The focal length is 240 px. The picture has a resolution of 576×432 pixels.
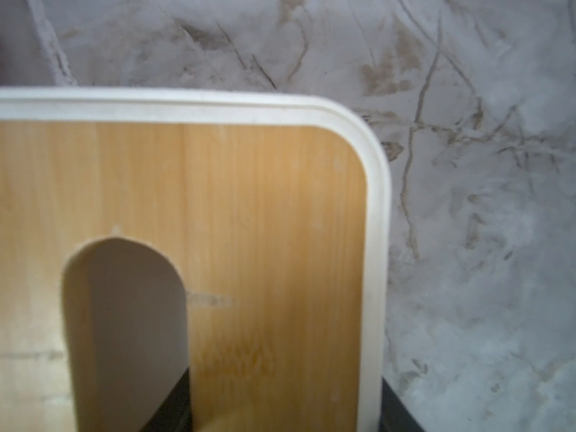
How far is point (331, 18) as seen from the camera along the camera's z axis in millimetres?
107

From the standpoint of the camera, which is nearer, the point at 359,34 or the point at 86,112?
the point at 86,112

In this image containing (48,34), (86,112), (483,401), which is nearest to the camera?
(86,112)

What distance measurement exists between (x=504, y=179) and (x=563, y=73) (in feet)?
0.160

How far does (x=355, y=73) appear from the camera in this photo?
110mm

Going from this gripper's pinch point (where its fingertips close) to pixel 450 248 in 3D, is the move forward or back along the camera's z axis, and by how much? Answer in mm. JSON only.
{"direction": "forward", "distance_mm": 23}

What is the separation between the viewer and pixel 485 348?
124 mm

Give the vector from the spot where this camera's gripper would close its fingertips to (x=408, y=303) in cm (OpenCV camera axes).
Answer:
(6.1, -1.0, 2.6)

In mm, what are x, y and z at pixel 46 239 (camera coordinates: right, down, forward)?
(-56, 5, 55)

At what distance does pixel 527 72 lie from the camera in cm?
11.1

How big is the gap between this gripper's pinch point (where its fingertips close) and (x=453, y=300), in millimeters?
88

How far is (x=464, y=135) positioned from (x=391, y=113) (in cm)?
3.5

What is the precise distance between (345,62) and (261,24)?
41 mm

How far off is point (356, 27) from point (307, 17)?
22 millimetres

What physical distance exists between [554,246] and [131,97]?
0.180m

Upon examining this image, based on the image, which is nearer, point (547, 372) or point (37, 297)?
point (37, 297)

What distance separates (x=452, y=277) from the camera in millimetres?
120

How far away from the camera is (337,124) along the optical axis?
55 millimetres

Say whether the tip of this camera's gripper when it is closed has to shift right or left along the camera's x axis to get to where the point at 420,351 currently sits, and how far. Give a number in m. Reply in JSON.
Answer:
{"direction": "right", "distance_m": 0.069}

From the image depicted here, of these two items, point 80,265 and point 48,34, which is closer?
point 80,265

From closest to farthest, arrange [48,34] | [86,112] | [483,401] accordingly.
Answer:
1. [86,112]
2. [48,34]
3. [483,401]

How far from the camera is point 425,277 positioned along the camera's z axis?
120 millimetres

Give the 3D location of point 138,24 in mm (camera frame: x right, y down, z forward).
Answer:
(-68, -81, 107)

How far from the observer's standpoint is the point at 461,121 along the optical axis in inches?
4.43

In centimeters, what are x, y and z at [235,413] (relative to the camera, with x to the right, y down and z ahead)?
(-1.2, 4.3, 5.6)

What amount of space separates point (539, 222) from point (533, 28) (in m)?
0.081

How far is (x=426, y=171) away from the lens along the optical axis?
0.377 ft
